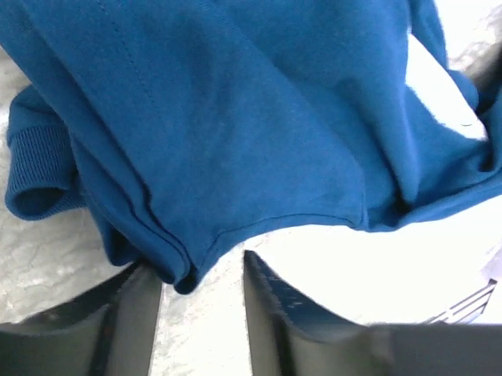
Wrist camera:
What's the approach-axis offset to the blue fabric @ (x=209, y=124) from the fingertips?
The blue fabric @ (x=209, y=124) is 1.3 in ahead.

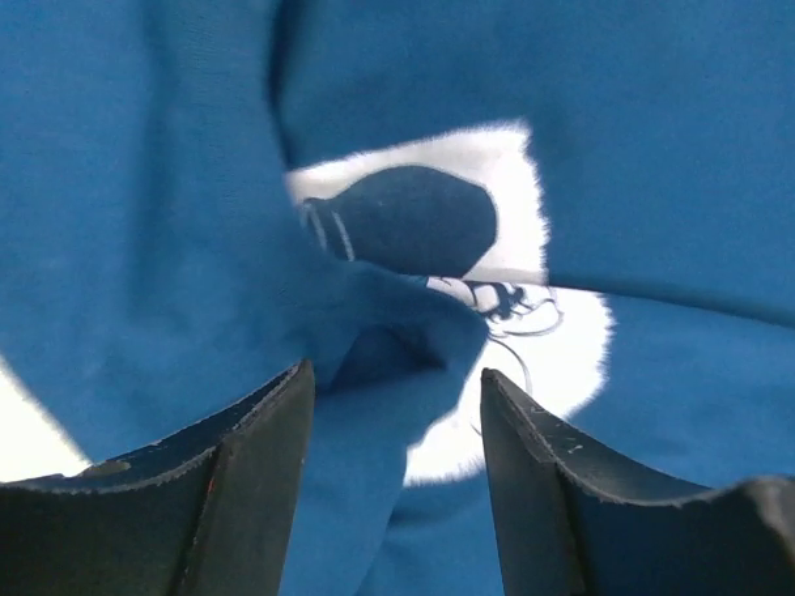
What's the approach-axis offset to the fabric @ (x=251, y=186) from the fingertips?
The fabric @ (x=251, y=186) is 2.6 in ahead.

